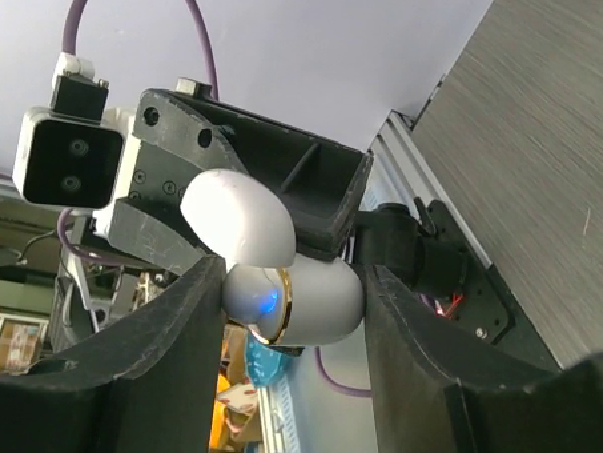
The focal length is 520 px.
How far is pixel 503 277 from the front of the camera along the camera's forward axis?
52.2 cm

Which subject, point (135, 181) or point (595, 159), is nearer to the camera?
point (135, 181)

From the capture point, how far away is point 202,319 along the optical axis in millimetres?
95

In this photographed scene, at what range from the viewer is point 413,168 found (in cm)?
70.7

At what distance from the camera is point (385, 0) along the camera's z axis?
67.8cm

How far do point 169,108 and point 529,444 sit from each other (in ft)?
0.654

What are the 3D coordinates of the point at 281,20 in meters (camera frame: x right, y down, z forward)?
(-0.026, -0.270, 0.676)

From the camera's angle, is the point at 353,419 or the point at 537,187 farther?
the point at 537,187

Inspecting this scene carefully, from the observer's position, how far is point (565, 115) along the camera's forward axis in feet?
1.617

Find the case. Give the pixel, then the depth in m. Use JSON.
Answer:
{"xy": [322, 300], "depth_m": 0.131}

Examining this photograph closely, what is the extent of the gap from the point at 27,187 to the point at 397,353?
0.688 feet

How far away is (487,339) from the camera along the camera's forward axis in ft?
1.684

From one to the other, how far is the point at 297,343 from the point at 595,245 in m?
0.390

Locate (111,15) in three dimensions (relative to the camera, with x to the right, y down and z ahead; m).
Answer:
(-0.237, -0.262, 0.637)

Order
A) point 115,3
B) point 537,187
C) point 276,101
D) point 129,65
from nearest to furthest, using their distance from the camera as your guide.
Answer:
point 537,187
point 115,3
point 129,65
point 276,101

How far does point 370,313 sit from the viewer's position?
9.8 cm

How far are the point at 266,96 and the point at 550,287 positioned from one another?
456 mm

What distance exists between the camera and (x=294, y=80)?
733mm
